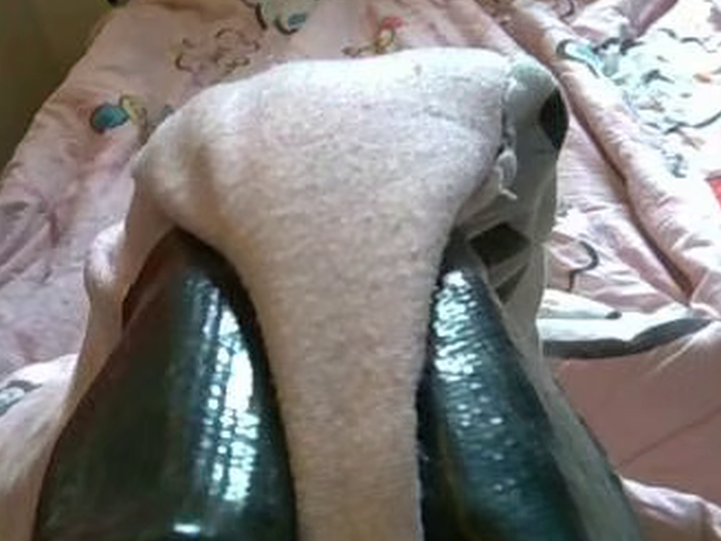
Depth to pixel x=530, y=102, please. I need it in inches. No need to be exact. Depth: 3 in.
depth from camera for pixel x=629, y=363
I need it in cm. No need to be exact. Roughly 47 cm from the viewpoint.
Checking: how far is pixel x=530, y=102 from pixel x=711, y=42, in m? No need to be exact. I'd say 0.95 m.
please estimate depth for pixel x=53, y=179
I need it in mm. 834 mm from the camera.
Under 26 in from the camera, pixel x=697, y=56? nope
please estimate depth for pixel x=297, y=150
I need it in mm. Somewhere near 71 mm.
